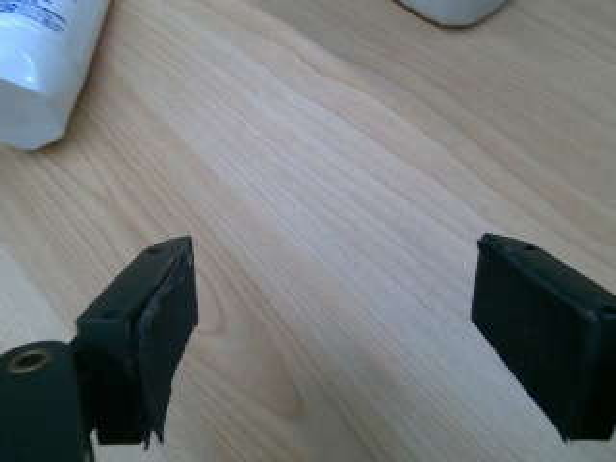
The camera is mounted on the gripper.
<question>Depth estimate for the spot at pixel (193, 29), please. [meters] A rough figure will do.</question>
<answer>Approx. 0.20 m</answer>
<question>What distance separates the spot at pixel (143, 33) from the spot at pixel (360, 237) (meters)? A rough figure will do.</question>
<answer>Approx. 0.15 m</answer>
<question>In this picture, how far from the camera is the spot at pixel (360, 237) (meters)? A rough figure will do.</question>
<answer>Approx. 0.16 m</answer>
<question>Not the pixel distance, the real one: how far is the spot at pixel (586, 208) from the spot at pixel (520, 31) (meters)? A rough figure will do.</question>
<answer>Approx. 0.10 m</answer>
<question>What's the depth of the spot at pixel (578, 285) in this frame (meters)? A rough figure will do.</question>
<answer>Approx. 0.07 m</answer>
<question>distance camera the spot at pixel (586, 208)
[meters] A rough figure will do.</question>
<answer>Approx. 0.17 m</answer>
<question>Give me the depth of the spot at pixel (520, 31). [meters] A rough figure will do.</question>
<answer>Approx. 0.21 m</answer>
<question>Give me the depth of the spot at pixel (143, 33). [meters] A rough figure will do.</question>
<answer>Approx. 0.20 m</answer>
